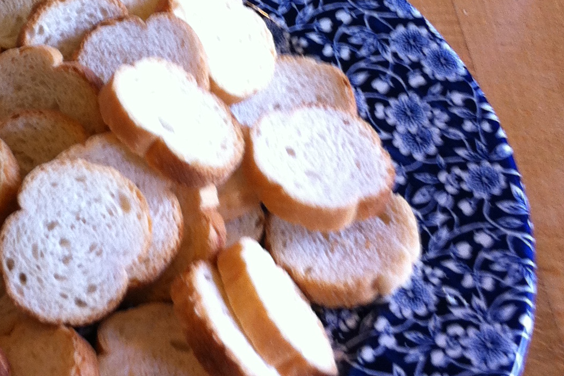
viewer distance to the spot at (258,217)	513 mm
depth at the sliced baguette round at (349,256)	493 mm
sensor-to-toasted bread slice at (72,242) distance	488 mm
